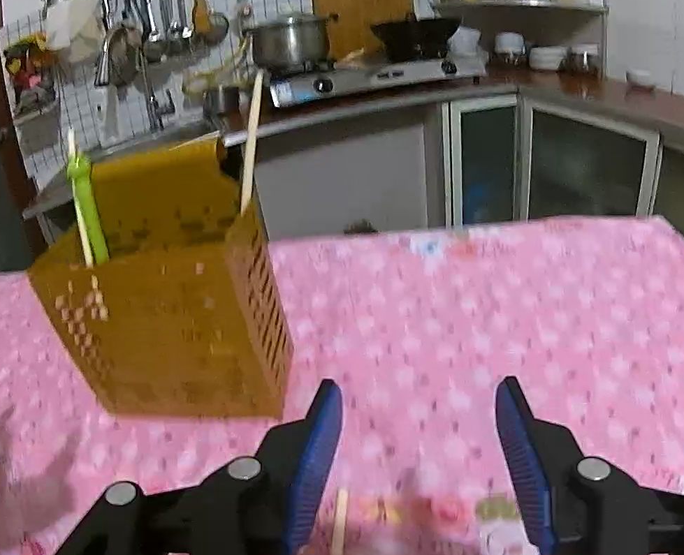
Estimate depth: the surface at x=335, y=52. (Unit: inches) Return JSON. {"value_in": 59.4}
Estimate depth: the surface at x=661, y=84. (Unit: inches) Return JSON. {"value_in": 46.5}
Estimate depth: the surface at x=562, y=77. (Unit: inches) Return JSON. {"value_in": 53.6}
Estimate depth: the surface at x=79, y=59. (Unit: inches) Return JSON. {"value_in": 43.5}
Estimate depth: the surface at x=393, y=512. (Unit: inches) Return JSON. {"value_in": 8.1}
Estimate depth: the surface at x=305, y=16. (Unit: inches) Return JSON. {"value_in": 43.6}
